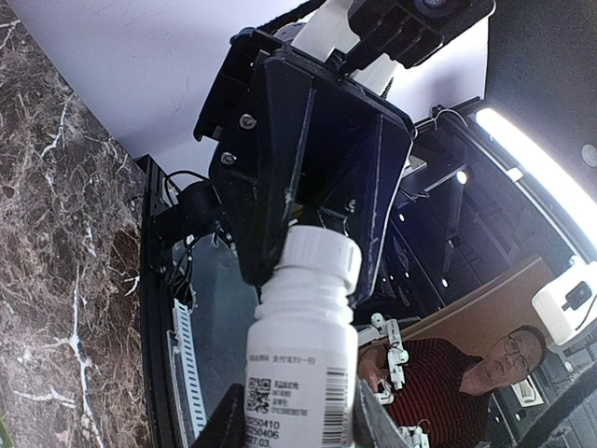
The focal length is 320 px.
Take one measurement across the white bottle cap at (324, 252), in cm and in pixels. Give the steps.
Actual span ≈ 1.3 cm
Edges: (318, 270), (332, 230)
Apparent span = √((332 − 318)² + (270 − 230)²) = 42 px
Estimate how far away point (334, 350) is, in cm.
7.7
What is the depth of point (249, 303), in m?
0.896
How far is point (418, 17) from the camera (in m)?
0.091
